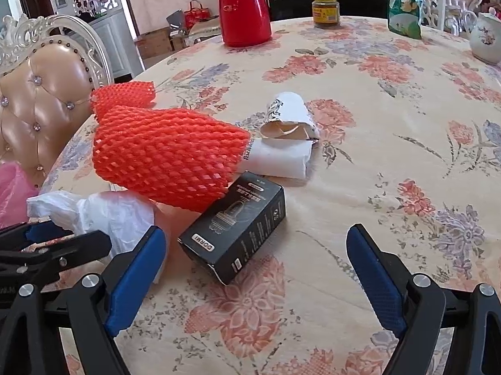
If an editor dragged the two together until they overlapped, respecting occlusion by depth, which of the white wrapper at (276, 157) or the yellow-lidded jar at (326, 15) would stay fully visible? the white wrapper
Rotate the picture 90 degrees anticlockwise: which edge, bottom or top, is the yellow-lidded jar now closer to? top
